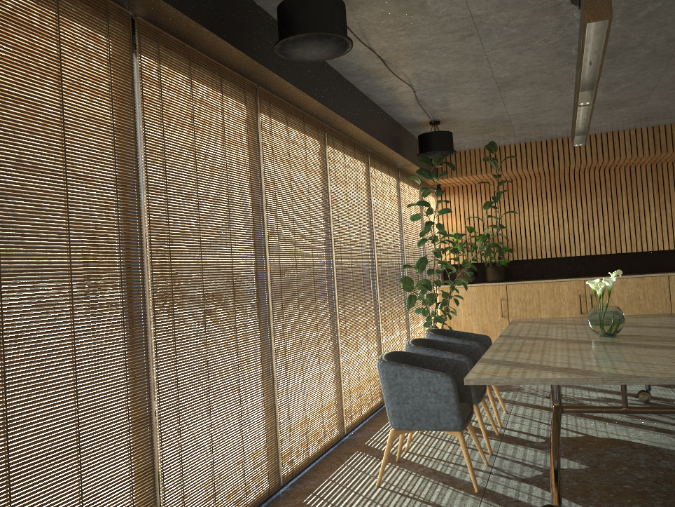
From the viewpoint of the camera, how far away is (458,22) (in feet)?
16.0

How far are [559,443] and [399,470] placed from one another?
5.01 ft

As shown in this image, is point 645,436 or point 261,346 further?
point 645,436

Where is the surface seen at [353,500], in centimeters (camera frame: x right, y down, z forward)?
(11, 173, 437)

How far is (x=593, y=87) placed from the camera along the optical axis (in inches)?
187

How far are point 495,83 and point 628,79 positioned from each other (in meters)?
1.51

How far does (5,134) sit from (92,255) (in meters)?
0.67

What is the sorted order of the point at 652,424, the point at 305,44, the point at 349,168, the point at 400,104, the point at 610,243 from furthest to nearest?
the point at 610,243
the point at 400,104
the point at 349,168
the point at 652,424
the point at 305,44

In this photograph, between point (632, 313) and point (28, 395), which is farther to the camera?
point (632, 313)

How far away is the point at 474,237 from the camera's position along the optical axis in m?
11.0

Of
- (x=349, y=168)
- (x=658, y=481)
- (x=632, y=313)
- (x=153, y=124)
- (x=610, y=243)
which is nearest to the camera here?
(x=153, y=124)

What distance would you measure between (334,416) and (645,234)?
7.32 m

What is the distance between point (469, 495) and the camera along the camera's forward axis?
432cm

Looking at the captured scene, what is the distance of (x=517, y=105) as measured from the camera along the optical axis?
7555mm

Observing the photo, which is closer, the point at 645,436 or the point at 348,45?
the point at 348,45

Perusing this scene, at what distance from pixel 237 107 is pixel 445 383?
2456mm

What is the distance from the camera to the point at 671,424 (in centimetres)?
577

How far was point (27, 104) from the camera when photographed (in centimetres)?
266

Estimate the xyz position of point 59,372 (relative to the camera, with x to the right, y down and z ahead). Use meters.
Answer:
(-1.21, 0.52, 2.71)

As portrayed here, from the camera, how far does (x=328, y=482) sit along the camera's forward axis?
4.79 metres

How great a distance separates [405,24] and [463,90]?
207 cm

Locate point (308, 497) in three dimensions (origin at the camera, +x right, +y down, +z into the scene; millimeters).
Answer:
(-210, 1758, 4487)

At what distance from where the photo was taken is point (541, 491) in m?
4.30
